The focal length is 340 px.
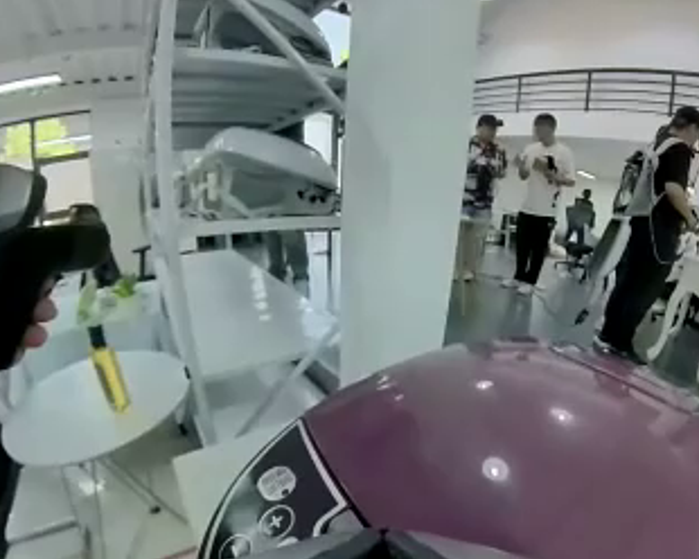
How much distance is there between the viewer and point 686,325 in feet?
7.910

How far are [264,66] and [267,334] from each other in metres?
0.834

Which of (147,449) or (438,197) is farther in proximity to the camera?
(147,449)

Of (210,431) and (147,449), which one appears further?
(147,449)

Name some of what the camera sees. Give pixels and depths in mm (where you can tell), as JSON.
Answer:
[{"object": "glossy lid", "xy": [562, 463]}, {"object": "panel", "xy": [249, 521], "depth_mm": 117}]

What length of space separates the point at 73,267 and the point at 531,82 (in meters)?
8.060

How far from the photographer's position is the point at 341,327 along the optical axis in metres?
1.035

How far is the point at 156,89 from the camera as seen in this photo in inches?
27.83

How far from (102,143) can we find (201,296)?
3924mm

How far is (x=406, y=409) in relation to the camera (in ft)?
0.514

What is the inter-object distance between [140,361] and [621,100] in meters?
7.448

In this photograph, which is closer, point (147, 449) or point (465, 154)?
point (465, 154)

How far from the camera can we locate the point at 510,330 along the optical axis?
248.1cm

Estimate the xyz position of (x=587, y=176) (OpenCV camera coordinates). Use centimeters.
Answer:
(425.7, -210.2, 551.5)

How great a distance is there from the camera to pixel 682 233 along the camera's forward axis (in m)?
1.497

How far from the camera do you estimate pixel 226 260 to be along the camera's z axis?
7.923 feet

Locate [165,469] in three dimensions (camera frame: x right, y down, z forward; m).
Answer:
(-0.846, 0.797, 1.270)

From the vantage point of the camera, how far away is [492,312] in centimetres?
284.4
